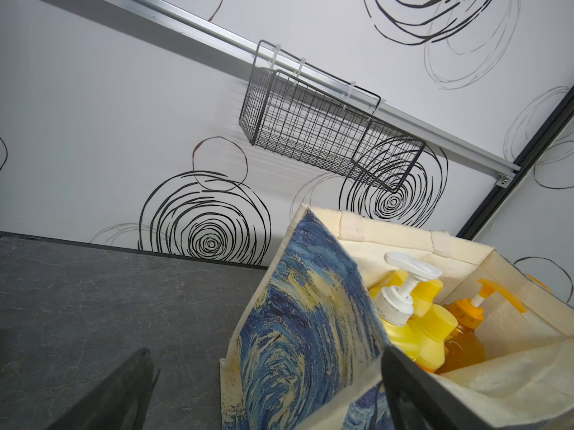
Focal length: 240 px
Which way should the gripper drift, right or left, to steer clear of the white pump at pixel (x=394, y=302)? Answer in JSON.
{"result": "left"}
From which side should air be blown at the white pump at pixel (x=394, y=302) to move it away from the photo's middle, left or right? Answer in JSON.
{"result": "left"}
